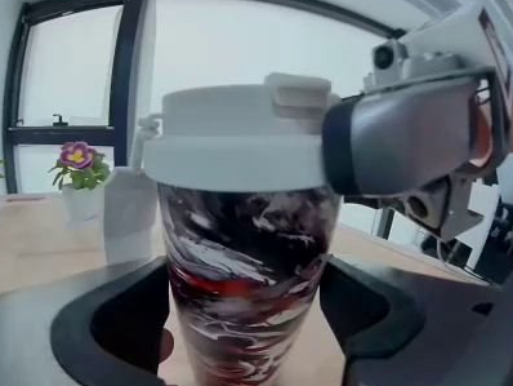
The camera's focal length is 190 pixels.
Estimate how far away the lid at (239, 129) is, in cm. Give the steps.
Actual span ≈ 3.3 cm
Edges: (239, 85), (239, 191)
Apparent span = 191 - 85 = 106 px
Distance from the camera = focal length * actual span / apparent span = 190 * 3.3 / 106 = 5.9 cm
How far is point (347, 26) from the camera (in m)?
1.001
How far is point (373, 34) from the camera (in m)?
1.026
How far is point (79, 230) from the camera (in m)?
0.280
